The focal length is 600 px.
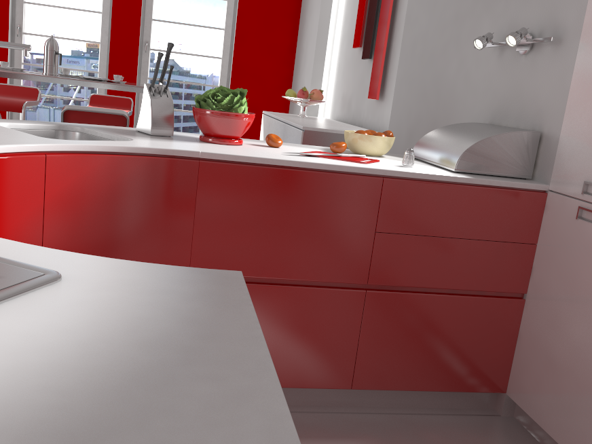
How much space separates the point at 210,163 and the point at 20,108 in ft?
12.5

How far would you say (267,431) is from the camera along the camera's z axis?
39 centimetres

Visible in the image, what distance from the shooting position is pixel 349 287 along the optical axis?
6.76 feet

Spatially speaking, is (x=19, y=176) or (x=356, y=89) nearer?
(x=19, y=176)

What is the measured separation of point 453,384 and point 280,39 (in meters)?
5.12

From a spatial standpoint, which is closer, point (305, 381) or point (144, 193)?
point (144, 193)

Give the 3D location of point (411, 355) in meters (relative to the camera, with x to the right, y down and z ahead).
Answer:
(0.41, 0.47, 2.15)

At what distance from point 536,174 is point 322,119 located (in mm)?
3273

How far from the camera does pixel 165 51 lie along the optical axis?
648 cm

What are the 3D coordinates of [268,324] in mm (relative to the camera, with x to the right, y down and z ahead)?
(-92, 342, 2020)

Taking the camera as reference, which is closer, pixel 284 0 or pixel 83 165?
pixel 83 165

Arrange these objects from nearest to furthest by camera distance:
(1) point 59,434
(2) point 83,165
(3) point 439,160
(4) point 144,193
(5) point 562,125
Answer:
(1) point 59,434 < (2) point 83,165 < (4) point 144,193 < (5) point 562,125 < (3) point 439,160

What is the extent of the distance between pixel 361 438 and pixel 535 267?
0.85 metres

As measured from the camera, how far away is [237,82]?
6.59m

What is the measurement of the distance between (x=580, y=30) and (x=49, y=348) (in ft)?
6.69

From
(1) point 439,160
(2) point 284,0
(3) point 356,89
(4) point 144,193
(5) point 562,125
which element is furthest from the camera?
(2) point 284,0

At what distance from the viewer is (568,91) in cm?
204

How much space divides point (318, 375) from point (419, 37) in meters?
2.05

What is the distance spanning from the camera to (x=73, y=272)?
63 cm

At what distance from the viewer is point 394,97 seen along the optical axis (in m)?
3.61

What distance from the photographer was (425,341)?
215cm

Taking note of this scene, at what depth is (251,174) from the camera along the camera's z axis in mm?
1889

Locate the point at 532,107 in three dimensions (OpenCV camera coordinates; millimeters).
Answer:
(868, -421, 2230)
